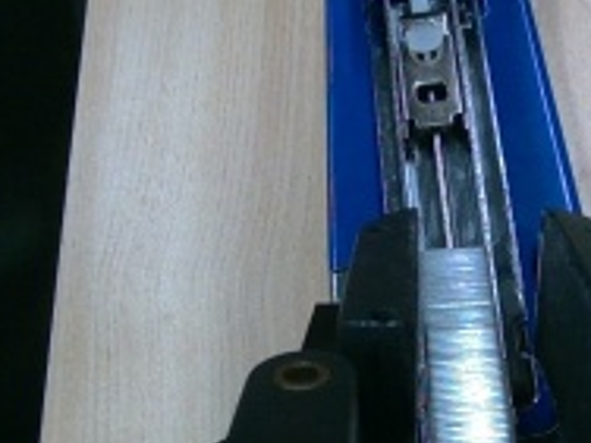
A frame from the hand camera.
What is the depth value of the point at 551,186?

Around 5.5 inches

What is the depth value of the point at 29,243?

Around 8.4 inches

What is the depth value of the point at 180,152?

Around 7.2 inches

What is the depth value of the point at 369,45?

Around 6.2 inches

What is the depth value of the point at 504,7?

Around 6.1 inches

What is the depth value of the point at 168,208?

Around 7.1 inches

